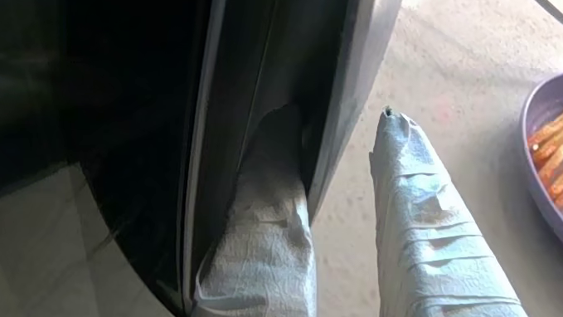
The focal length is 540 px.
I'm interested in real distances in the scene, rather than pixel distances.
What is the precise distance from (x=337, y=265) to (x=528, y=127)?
0.571 ft

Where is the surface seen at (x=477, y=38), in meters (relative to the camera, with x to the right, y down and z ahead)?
(0.157, -0.096, 0.428)

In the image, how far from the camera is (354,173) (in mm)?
318

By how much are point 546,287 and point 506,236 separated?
35 millimetres

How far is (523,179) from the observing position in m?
0.348

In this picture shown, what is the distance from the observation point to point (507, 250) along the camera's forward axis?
1.019ft

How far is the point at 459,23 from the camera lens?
1.425 feet

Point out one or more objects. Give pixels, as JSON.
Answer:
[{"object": "cable", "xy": [541, 0]}]

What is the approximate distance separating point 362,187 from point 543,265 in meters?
0.115

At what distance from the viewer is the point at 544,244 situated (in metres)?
0.320

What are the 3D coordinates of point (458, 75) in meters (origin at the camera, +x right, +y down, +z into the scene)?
(0.131, -0.061, 0.395)

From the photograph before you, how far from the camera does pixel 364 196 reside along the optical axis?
12.16 inches

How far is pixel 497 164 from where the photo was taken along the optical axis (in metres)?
0.351

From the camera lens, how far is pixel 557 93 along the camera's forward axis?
1.254 feet
